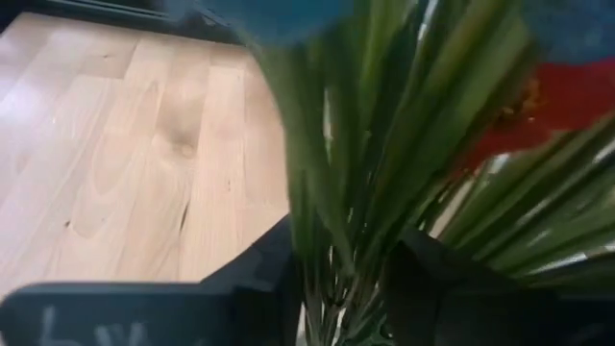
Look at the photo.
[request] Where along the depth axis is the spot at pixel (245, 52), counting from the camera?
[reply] Depth: 0.441 meters.
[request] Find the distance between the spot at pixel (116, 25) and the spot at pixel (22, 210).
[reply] I get 0.280 meters.
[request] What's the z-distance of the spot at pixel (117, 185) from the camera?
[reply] 0.272 meters, roughly.
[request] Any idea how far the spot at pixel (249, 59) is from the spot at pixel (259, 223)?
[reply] Roughly 0.255 meters.
